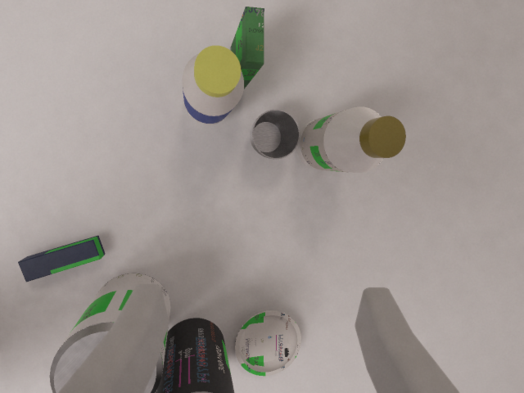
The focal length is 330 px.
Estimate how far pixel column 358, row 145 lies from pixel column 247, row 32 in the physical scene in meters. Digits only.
0.117
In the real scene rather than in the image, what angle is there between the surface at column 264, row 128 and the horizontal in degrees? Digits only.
1
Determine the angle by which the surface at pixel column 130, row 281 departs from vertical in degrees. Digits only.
0
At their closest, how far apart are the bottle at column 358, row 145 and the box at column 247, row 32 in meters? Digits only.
0.072
